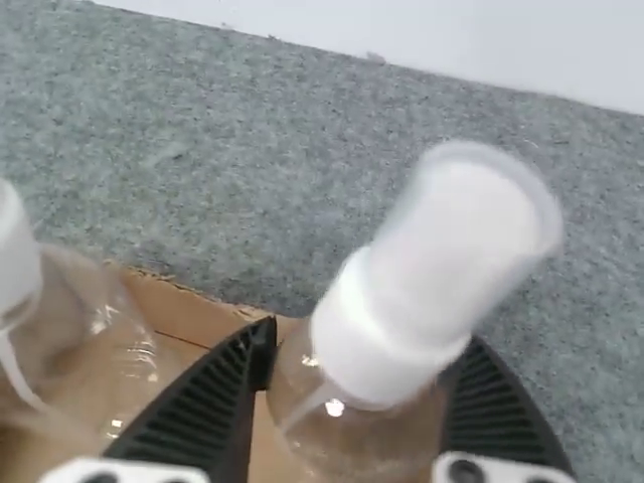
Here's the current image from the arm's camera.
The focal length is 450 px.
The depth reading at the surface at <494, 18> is 28 cm.
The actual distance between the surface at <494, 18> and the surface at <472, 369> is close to 25 cm.
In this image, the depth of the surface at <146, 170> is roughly 27 cm.
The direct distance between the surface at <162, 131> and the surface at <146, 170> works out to 3 cm.
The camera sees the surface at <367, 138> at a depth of 29 cm.
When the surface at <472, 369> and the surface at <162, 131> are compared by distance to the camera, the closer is the surface at <472, 369>.
